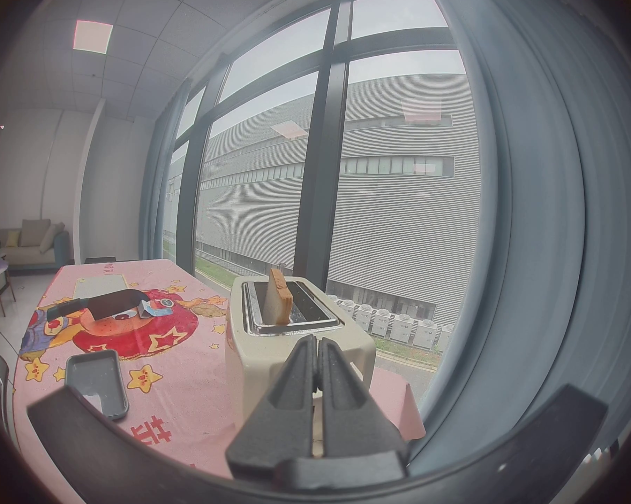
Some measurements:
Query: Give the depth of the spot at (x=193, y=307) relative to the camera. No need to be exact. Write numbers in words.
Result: four hundred fifty-seven millimetres
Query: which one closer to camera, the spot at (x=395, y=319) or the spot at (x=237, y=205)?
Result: the spot at (x=395, y=319)
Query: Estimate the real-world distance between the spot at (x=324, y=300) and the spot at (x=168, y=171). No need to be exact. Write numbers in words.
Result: two thousand five hundred fifty-three millimetres
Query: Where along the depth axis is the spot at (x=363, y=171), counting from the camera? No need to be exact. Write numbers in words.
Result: six hundred sixty-six millimetres
